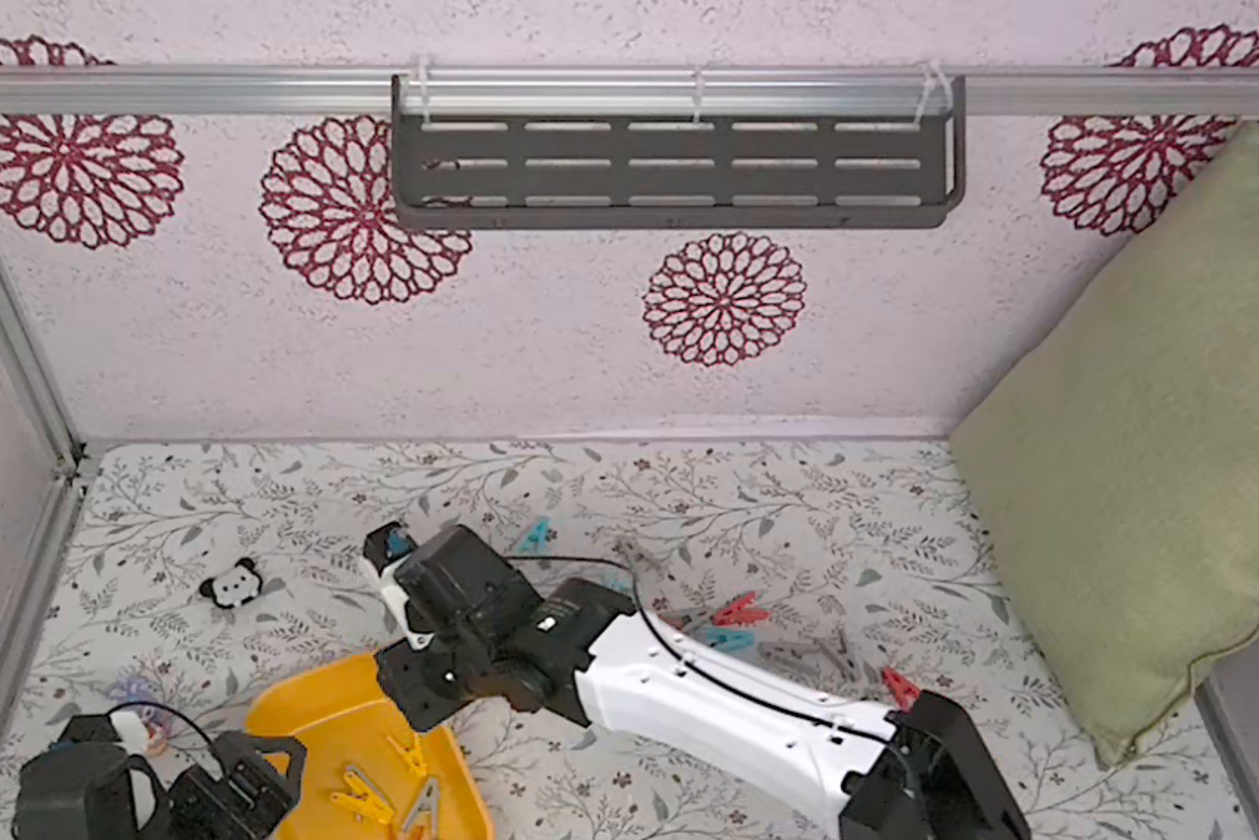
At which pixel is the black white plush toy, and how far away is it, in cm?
(229, 587), 109.0 cm
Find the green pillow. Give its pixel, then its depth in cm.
(1240, 419), 86.5 cm
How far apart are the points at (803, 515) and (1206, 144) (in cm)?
50.4
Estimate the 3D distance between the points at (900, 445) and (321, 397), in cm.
65.9
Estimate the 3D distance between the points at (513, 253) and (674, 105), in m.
0.234
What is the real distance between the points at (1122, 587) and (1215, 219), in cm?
33.1
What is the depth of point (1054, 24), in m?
0.928
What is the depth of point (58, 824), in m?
0.575
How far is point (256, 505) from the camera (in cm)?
118.7
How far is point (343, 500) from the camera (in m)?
1.199
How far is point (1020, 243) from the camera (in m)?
1.102
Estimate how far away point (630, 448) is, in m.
1.251
